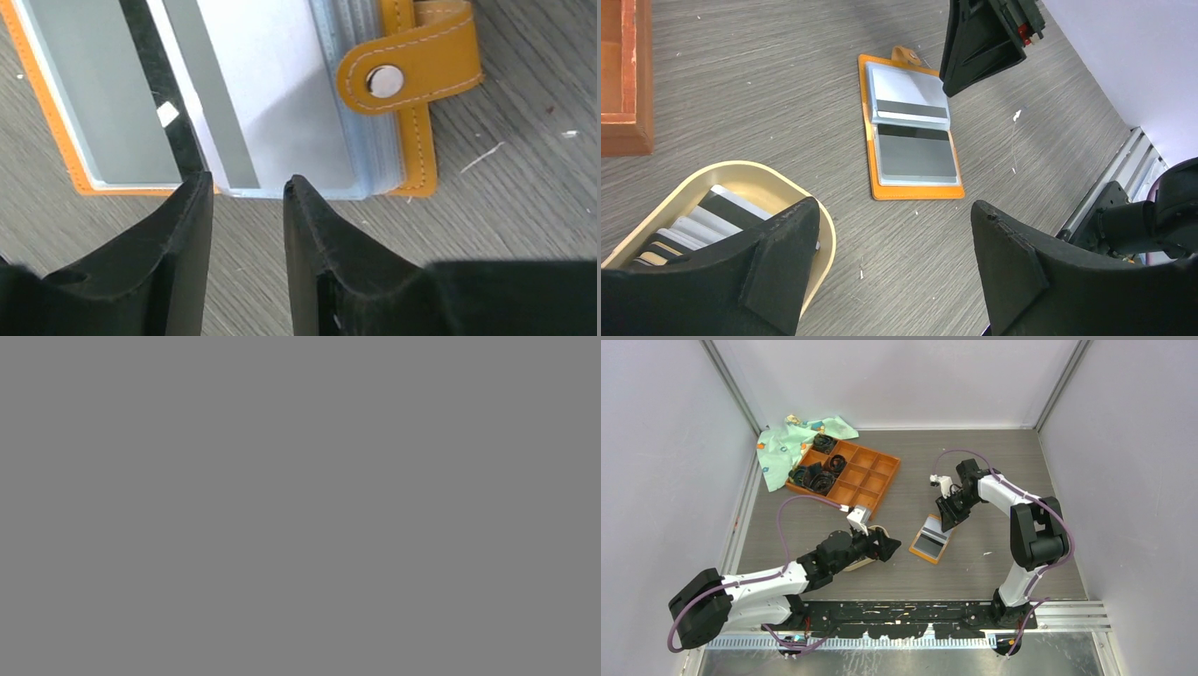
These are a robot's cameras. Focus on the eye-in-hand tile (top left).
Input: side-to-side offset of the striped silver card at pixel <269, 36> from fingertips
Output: right: 7 millimetres
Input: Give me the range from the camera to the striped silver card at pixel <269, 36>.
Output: 148 millimetres
